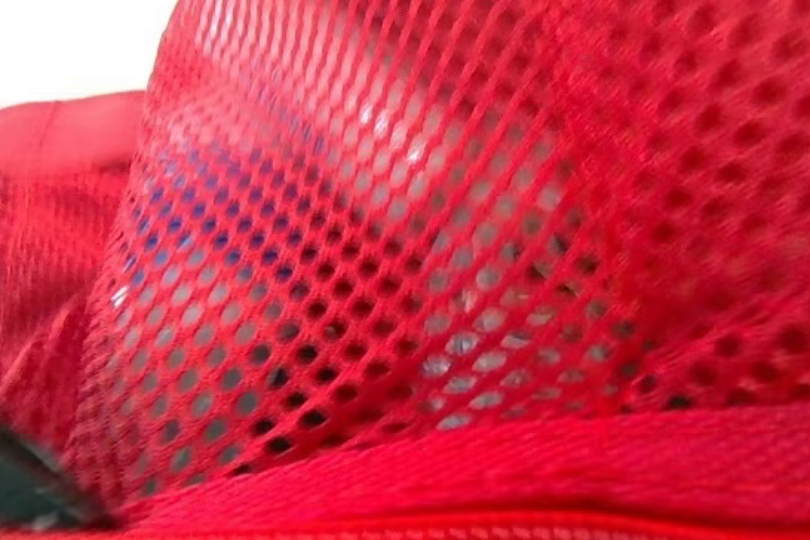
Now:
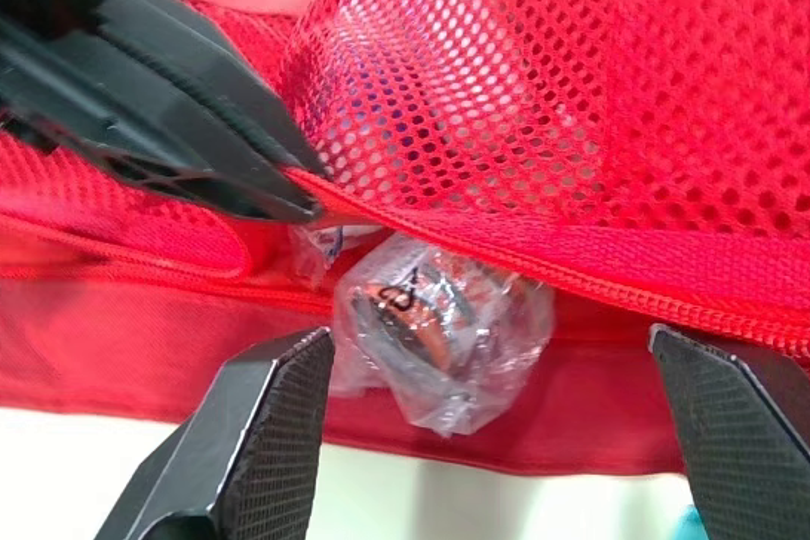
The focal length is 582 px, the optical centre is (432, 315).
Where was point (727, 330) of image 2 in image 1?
moved
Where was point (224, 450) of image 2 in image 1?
out of view
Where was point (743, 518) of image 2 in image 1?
on the gripper
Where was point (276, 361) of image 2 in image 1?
out of view
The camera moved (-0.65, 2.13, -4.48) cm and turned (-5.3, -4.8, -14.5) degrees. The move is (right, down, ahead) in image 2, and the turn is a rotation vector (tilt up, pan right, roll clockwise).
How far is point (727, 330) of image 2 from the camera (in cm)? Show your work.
In image 1: it moved, so can't triangulate
Estimated depth: about 8.3 cm
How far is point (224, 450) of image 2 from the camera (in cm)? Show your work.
In image 1: out of view, so can't triangulate
Estimated depth: about 6.4 cm
